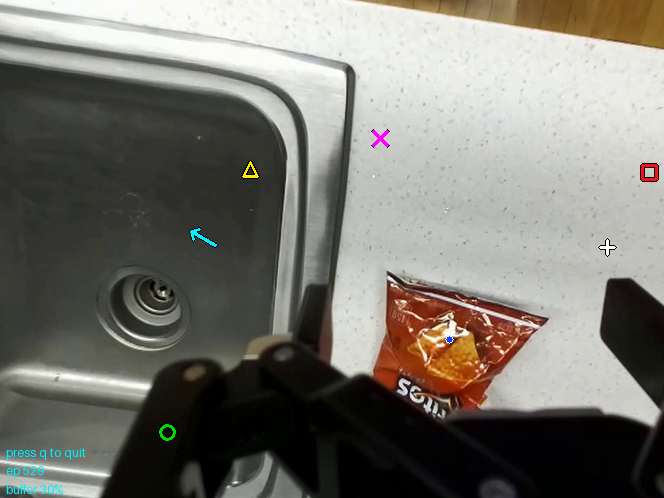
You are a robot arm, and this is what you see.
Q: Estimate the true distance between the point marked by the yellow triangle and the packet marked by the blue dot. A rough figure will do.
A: 0.28 metres
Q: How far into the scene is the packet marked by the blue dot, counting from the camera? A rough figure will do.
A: 0.40 metres
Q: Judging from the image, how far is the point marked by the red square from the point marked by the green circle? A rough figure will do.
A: 0.41 metres
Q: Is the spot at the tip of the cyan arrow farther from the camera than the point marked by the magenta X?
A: Yes
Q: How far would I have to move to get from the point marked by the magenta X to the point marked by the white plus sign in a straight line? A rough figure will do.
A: 0.21 metres
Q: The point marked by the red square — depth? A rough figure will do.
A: 0.38 metres
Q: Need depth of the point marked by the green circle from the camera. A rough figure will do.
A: 0.09 metres
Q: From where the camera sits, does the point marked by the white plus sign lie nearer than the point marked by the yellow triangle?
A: Yes
